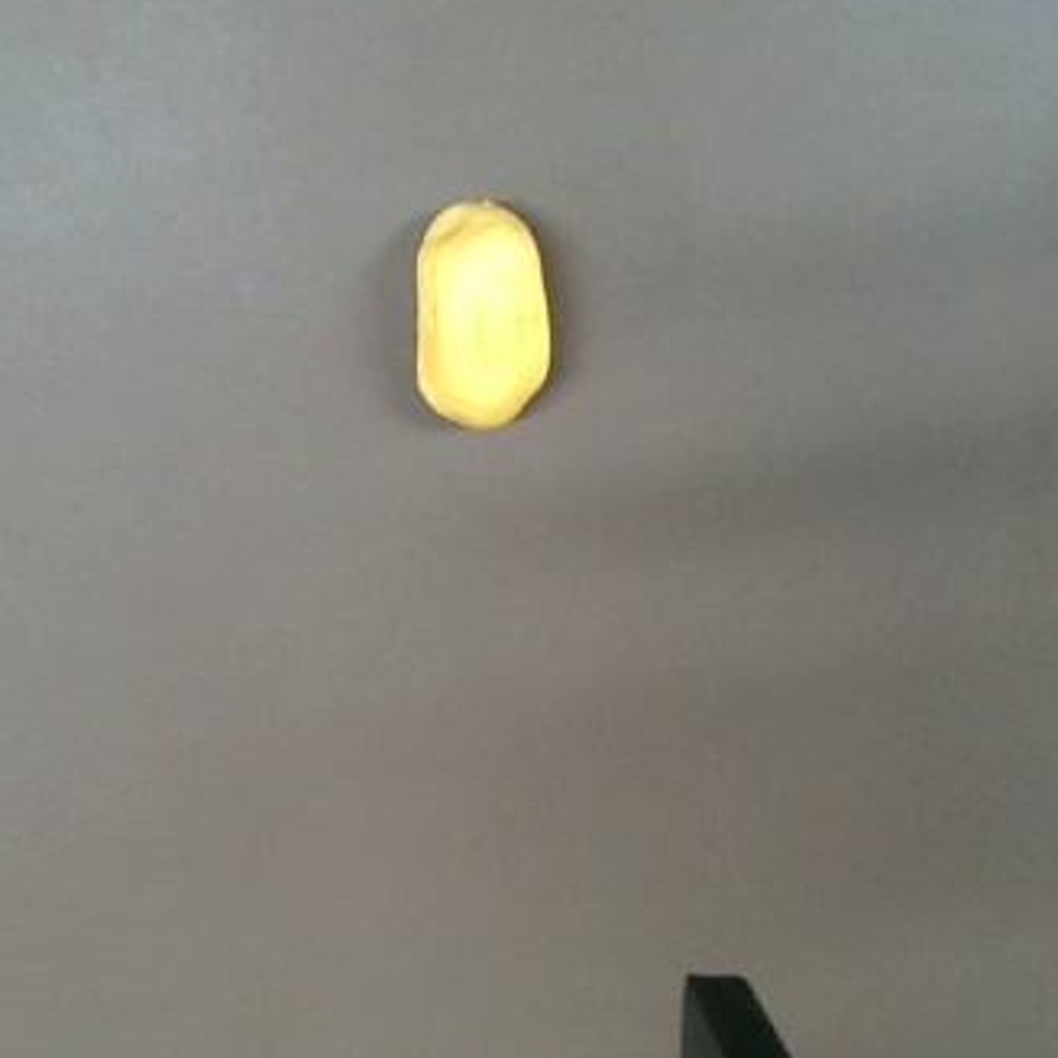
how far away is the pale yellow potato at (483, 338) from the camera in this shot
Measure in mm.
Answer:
508 millimeters
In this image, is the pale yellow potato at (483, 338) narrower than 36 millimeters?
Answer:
no
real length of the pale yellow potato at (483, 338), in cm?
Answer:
9.1 centimeters
